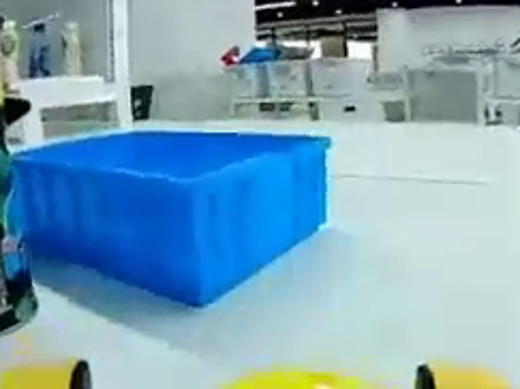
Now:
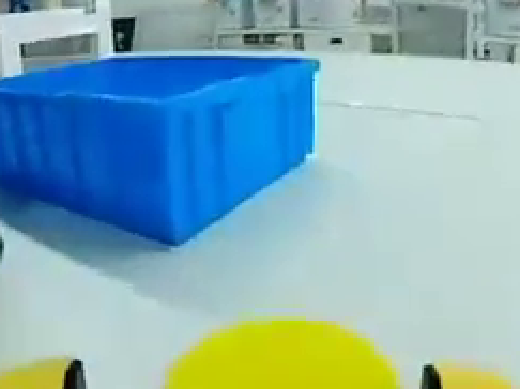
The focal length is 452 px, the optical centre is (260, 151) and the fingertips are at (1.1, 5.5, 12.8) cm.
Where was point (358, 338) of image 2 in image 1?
[368, 385]
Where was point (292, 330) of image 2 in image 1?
[309, 377]
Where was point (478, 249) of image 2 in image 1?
[479, 306]
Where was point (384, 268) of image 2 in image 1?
[392, 325]
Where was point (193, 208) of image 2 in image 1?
[216, 273]
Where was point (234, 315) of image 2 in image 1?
[255, 366]
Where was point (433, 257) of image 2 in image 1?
[437, 315]
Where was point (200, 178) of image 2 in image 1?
[221, 246]
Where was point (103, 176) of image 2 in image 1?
[131, 242]
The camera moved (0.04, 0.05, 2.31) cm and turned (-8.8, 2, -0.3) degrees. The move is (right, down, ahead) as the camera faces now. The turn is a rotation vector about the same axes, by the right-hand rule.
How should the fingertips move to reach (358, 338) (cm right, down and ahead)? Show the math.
Same point in image 1: (368, 385)
Lens distortion: too large to triangulate
Depth by eye ≈ 13.9 cm
Right of the camera ≈ 3.3 cm
Down from the camera ≈ 6.2 cm
From the fingertips = (right, down, depth) - fingertips = (3.3, 6.2, 13.9) - (1.1, 5.5, 12.8) = (2.2, 0.7, 1.1) cm
Would closing now pinch that exact spot? maybe
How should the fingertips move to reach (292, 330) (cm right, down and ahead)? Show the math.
Same point in image 1: (309, 377)
Lens distortion: too large to triangulate
Depth by eye ≈ 14.7 cm
Right of the camera ≈ 1.1 cm
Down from the camera ≈ 6.2 cm
From the fingertips = (right, down, depth) - fingertips = (1.1, 6.2, 14.7) - (1.1, 5.5, 12.8) = (0.0, 0.7, 1.9) cm
Would closing now pinch that exact spot? no
